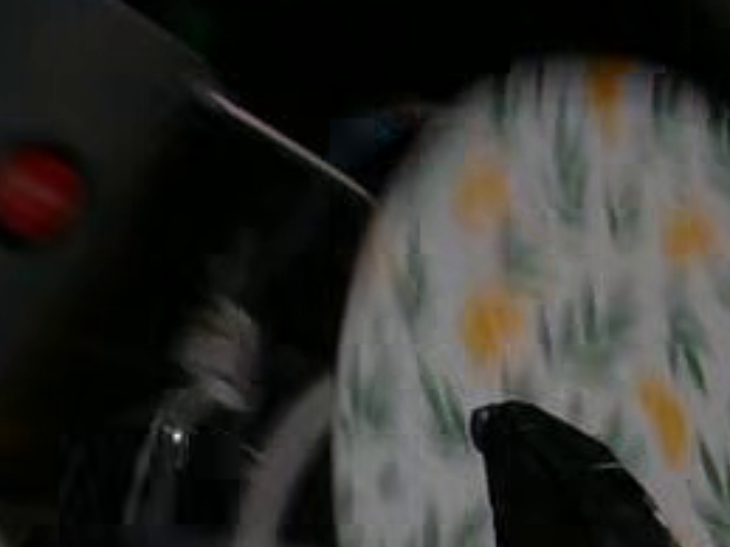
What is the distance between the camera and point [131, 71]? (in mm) approximately 447mm
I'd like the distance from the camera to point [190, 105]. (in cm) approximately 49.1cm
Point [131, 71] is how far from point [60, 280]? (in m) approximately 0.094m
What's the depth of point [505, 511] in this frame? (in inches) approximately 4.0in
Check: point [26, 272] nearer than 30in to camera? yes
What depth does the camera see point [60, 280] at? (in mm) approximately 473mm
